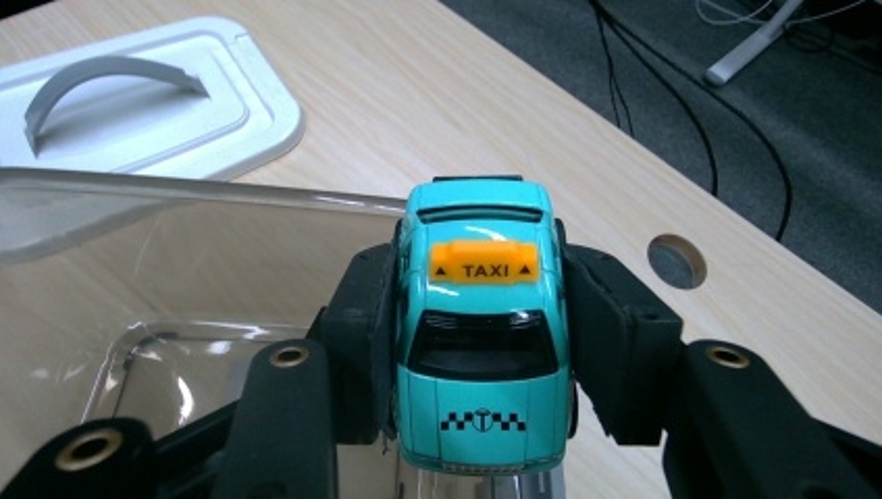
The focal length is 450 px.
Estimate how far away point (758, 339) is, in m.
0.336
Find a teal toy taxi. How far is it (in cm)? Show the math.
Location: (479, 335)
Edges: (483, 179), (483, 473)
Size in the image = 473 - 179 = 294 px
Actual size ≈ 6.0 cm
Depth = focal length * actual size / size in the image = 450 * 6.0 / 294 = 9.2 cm
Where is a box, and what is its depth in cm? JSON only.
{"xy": [157, 312], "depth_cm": 28.8}
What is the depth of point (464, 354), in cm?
8.4
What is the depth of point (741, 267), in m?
0.366
